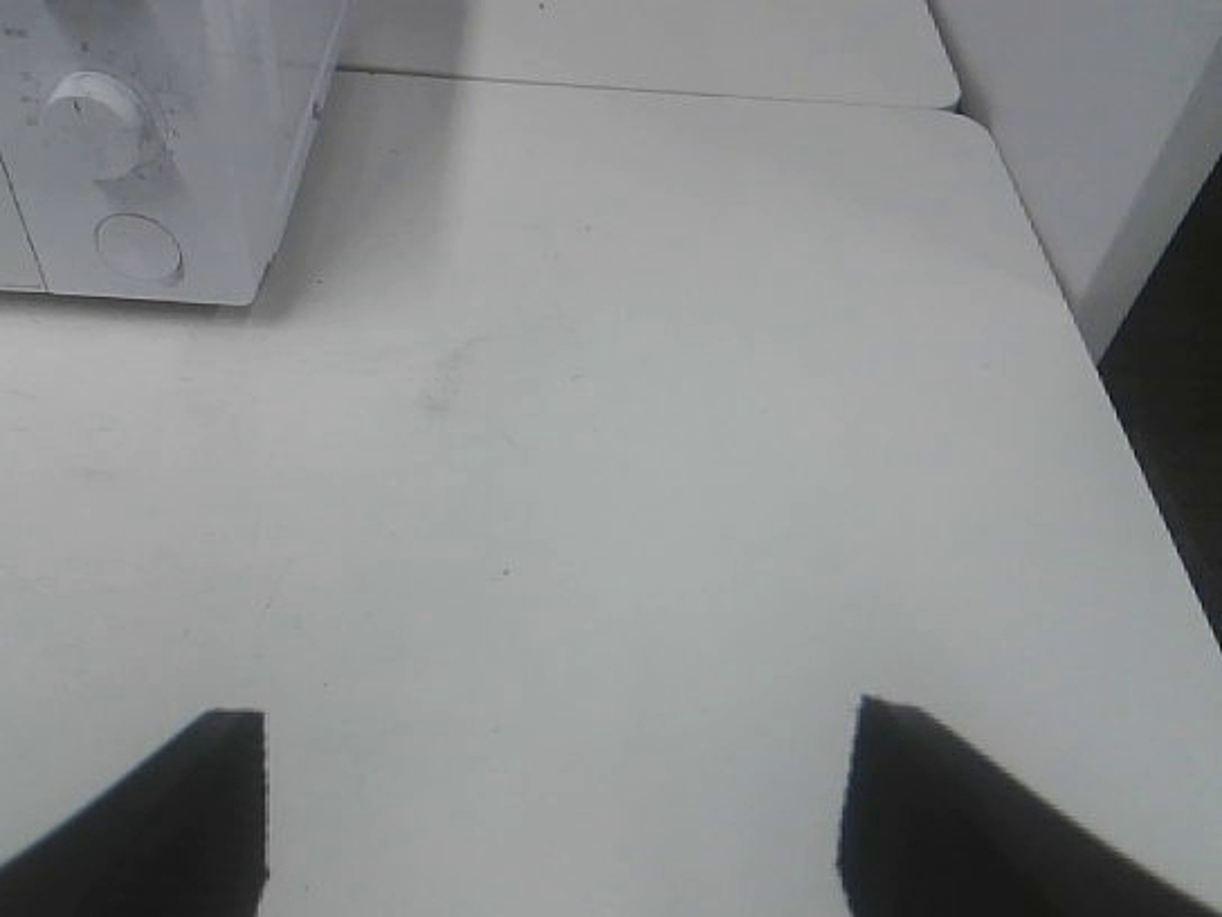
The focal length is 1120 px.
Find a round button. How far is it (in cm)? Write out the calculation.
Location: (140, 248)
Edges: (97, 248), (178, 248)
Size in pixels = 178 - 97 = 81 px
True size ~ 3.6 cm
Distance = focal length * true size / size in pixels = 1120 * 3.6 / 81 = 49.8 cm
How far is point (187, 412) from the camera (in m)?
0.492
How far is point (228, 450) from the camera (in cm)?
47.8
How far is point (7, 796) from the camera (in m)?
0.371
